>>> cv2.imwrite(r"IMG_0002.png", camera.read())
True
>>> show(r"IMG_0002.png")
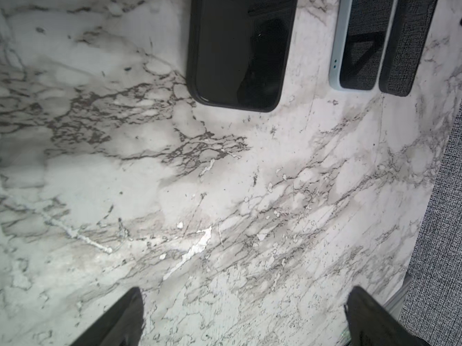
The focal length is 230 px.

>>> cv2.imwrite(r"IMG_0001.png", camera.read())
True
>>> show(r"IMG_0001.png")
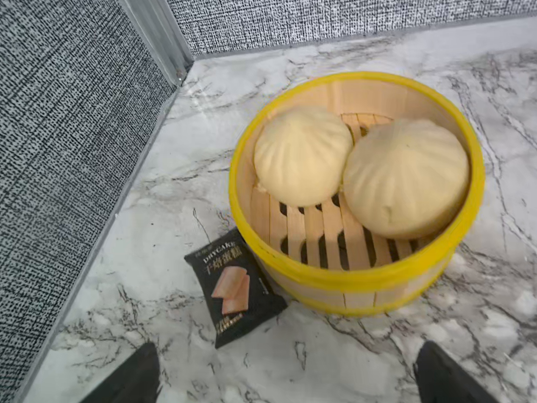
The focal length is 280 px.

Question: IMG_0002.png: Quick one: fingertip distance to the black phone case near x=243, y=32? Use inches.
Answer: 5.6

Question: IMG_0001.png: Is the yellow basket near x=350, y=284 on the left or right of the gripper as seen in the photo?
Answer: right

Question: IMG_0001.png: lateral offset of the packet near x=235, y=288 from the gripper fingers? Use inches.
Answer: left: 1.3

